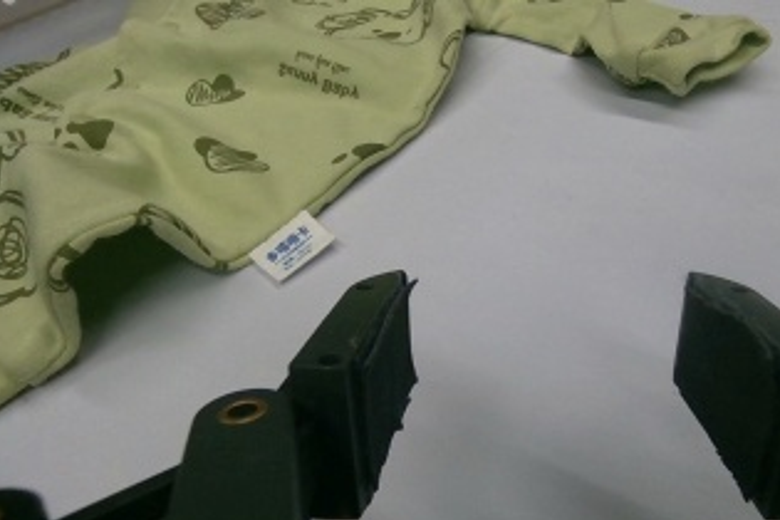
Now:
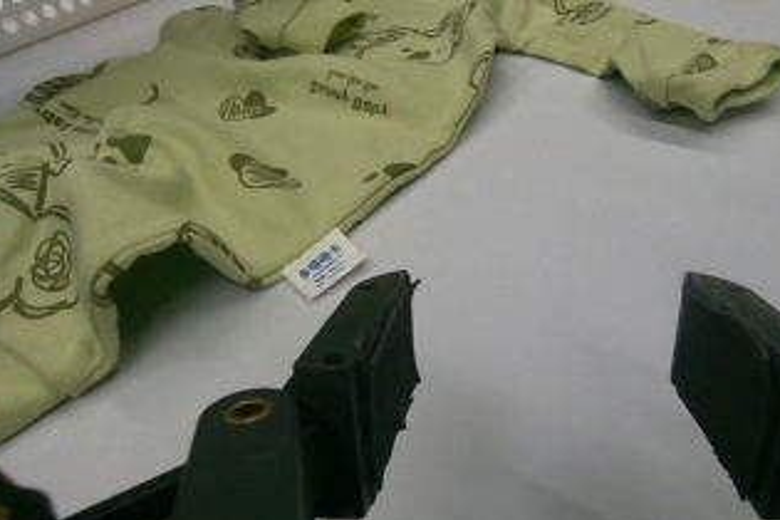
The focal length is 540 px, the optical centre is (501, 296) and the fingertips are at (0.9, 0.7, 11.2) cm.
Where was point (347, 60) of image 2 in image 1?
[316, 41]
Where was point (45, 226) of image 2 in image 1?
[0, 212]
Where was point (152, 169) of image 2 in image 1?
[114, 155]
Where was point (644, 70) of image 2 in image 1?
[616, 46]
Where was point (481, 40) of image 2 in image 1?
[452, 20]
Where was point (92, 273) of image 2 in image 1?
[47, 257]
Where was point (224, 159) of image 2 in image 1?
[189, 144]
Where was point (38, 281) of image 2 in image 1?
out of view
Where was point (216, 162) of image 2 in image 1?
[181, 146]
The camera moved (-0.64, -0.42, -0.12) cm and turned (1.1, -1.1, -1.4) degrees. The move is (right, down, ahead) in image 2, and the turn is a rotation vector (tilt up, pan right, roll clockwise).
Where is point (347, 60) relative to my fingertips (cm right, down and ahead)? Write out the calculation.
Same point in image 1: (316, 41)
Lens distortion: small, but there's too little parallax to triangulate reliably
Estimated depth ~ 27.6 cm
Right of the camera = (x - centre x) * depth / focal length = (347 - 501) * 27.6 / 540 = -7.9 cm
Down from the camera = (y - centre y) * depth / focal length = (60 - 296) * 27.6 / 540 = -12.1 cm
From the fingertips = (right, down, depth) - fingertips = (-7.9, -12.1, 27.6) - (0.9, 0.7, 11.2) = (-8.8, -12.8, 16.4) cm
Between the fingers? no
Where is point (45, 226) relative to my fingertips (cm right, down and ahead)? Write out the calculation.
Same point in image 1: (0, 212)
Lens distortion: small
Without the rotation = (0, 212) rotated by (-1.1, 1.1, 1.4) degrees = (22, 212)
Parallax in x = 22 - 45 = -23 px
Pixels from centre = 22 - 501 = -479 px
Depth = (focal length * move right - pixels from centre * move ahead) / parallax = (540 * (-0.64) - (-479) * (-0.12)) / (-23) = (-345.6 - 57.48) / (-23) = -403.08 / (-23) = 17.5 cm
Right of the camera = (x - centre x) * depth / focal length = (45 - 501) * 17.5 / 540 = -14.8 cm
Down from the camera = (y - centre y) * depth / focal length = (226 - 296) * 17.5 / 540 = -2.3 cm
From the fingertips = (right, down, depth) - fingertips = (-14.8, -2.3, 17.5) - (0.9, 0.7, 11.2) = (-15.7, -3.0, 6.3) cm
Between the fingers? no
